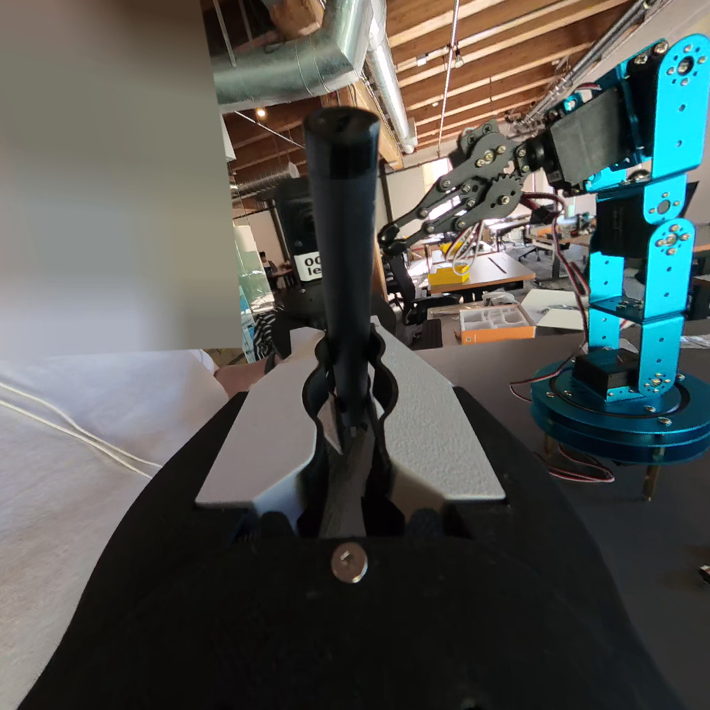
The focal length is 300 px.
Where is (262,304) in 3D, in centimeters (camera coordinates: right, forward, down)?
(-120.9, 390.4, -65.7)

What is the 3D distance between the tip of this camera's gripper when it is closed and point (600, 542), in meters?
0.243

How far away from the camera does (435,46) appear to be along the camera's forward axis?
3.704m

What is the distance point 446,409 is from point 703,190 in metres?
6.019

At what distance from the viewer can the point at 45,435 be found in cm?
15.9

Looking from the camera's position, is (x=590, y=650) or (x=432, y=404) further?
(x=432, y=404)

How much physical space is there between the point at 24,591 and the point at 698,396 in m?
0.422

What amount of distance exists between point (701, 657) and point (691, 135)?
0.932 ft

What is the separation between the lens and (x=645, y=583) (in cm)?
19.0

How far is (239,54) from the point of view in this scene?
2.281m

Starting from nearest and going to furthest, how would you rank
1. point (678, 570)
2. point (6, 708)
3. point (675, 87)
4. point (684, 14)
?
point (6, 708) < point (675, 87) < point (678, 570) < point (684, 14)

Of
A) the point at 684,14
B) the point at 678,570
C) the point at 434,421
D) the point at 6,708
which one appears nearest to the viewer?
the point at 434,421

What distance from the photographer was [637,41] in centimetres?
446.6

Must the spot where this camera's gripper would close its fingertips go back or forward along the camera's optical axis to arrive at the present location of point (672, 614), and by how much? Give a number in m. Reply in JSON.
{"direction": "forward", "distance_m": 0.022}

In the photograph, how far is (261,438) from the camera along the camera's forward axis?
0.078 m

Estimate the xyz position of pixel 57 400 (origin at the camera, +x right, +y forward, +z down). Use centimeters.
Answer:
(-16.7, 16.7, 2.5)

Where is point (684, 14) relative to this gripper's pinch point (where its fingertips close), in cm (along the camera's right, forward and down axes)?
(408.8, 354.4, -420.7)

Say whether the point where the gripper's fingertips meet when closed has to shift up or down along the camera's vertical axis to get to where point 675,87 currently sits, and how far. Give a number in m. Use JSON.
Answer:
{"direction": "up", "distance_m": 0.131}

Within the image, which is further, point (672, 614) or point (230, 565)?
point (672, 614)

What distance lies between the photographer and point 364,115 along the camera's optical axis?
6.7cm

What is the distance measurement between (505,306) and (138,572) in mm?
1717

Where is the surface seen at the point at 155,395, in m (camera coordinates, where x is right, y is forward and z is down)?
(-0.151, 0.226, 0.030)

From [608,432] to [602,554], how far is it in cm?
8.6

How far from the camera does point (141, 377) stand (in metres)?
0.220

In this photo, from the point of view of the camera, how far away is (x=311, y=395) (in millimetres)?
97

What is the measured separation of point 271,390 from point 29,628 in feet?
0.521
